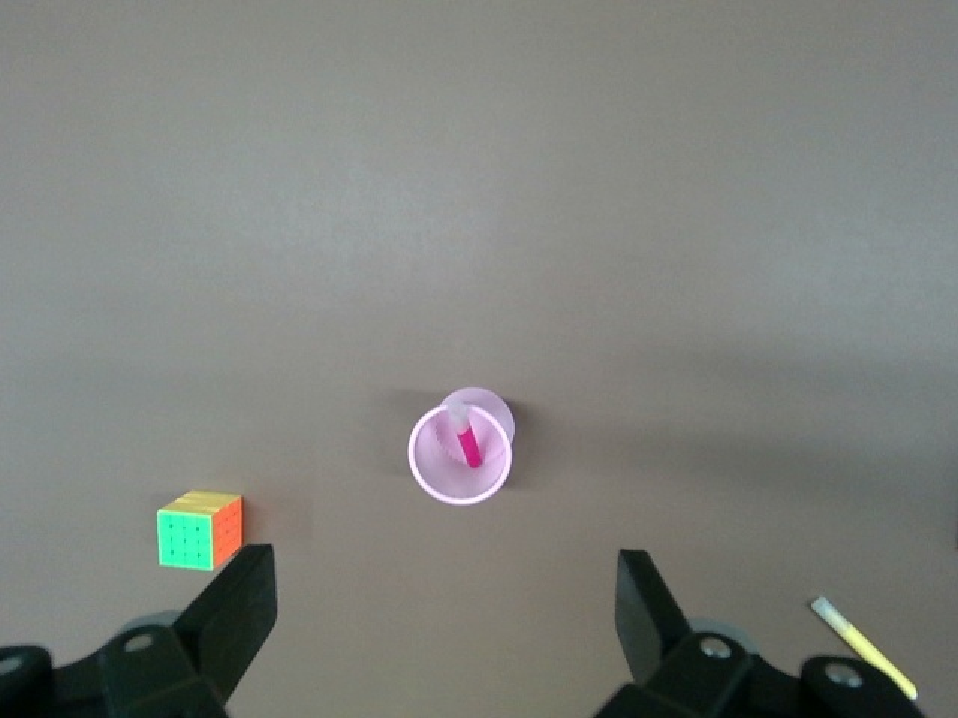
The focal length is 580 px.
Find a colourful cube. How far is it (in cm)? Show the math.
Position in the image: (199, 530)
Edges: (200, 491), (200, 570)
Apparent size = 570 - 491 = 79 px
Real size ≈ 8.5 cm
Distance from the camera = focal length * real size / apparent size = 580 * 8.5 / 79 = 62.4 cm
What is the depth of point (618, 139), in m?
0.542
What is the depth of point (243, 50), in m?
0.570
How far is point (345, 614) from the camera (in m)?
0.644
